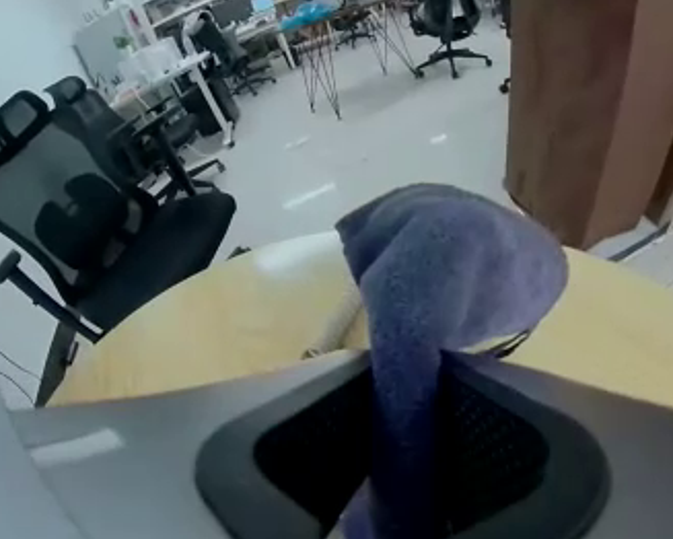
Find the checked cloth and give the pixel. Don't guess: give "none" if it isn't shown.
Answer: none
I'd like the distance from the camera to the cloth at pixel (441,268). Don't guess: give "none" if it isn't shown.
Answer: 0.09 m
